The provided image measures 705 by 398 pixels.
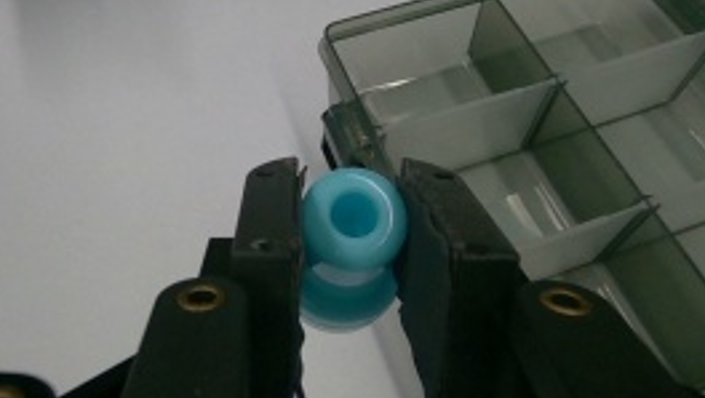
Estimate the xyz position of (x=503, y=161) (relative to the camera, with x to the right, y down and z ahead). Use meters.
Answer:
(0.056, -0.015, 0.227)

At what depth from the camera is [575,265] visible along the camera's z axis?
204 millimetres

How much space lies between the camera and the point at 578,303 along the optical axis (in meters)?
0.069

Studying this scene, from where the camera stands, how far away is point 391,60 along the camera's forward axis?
0.227 m

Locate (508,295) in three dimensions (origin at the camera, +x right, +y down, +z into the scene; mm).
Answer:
(18, 11, 72)

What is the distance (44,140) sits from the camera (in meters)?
0.231

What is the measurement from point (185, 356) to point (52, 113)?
220 millimetres

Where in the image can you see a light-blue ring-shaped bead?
(353, 220)

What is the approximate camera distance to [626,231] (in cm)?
18.3

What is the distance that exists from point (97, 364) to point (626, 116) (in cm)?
21.7

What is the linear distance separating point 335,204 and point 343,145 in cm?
11.2

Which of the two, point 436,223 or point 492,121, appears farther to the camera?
point 492,121

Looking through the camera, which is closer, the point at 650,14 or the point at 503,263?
the point at 503,263

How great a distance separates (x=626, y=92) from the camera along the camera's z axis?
0.721 ft

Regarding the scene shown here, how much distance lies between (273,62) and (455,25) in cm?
7.9

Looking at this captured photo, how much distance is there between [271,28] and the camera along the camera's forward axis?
0.857ft

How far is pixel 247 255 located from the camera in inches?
2.67
